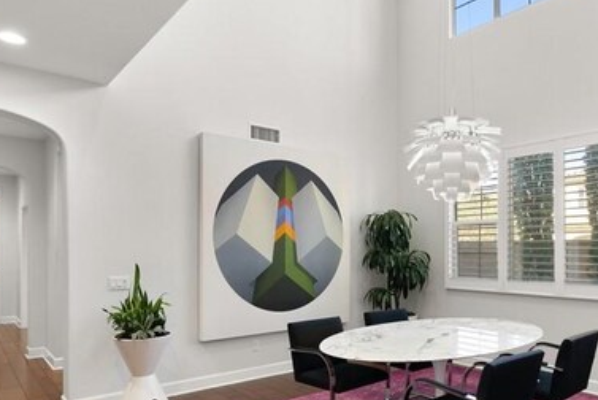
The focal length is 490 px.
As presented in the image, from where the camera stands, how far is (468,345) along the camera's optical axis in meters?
2.93

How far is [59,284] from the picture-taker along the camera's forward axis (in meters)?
4.64

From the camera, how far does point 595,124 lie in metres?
4.28

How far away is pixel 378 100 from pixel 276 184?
2.02 metres

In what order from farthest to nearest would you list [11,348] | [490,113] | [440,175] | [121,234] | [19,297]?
[19,297], [11,348], [490,113], [121,234], [440,175]

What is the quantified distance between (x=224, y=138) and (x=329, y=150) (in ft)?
4.58

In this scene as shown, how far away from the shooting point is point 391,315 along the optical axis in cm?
409

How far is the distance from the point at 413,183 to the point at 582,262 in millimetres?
2353

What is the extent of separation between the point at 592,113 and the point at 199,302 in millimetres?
4100

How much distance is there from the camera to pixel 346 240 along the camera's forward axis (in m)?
5.69

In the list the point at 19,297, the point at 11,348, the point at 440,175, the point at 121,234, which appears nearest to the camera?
the point at 440,175

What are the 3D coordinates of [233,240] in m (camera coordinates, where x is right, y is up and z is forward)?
(-0.62, -0.41, 4.90)

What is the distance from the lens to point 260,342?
16.6 ft

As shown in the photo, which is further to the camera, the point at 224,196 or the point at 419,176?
the point at 224,196

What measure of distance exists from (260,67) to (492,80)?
8.24 feet

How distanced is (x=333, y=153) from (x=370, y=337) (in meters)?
2.92

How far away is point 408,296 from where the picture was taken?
6.01 meters

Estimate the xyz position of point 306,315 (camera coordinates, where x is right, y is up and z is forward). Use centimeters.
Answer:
(10, -127, 530)

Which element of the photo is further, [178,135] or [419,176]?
[178,135]

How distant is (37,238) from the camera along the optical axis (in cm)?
628

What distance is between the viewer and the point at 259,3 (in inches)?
216

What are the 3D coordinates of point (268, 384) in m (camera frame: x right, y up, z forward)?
(-0.29, -1.84, 4.76)

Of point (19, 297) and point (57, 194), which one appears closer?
point (57, 194)
